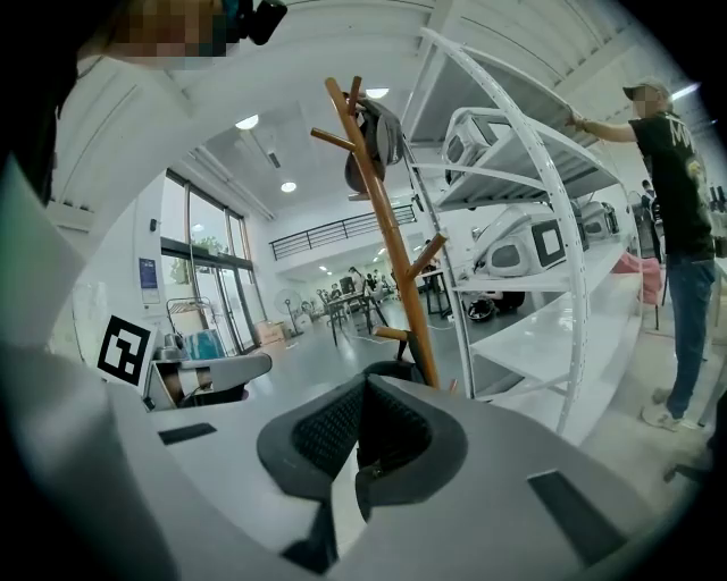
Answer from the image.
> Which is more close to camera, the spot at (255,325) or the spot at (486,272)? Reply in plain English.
Comparing the spot at (255,325) and the spot at (486,272), the smaller distance from the camera belongs to the spot at (486,272).
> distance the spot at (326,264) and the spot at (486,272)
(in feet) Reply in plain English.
Between the spot at (326,264) and the spot at (486,272), the distance is 17.8 ft.
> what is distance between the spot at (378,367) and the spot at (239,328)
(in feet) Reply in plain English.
The spot at (378,367) and the spot at (239,328) sit about 15.5 ft from each other.
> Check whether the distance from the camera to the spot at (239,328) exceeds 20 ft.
nope
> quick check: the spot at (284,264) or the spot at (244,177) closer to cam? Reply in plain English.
In this photo, of the spot at (284,264) and the spot at (244,177), the one closer to the camera is the spot at (244,177).
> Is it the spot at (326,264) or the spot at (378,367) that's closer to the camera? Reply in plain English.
Looking at the spot at (326,264) and the spot at (378,367), the camera sits closer to the spot at (378,367).
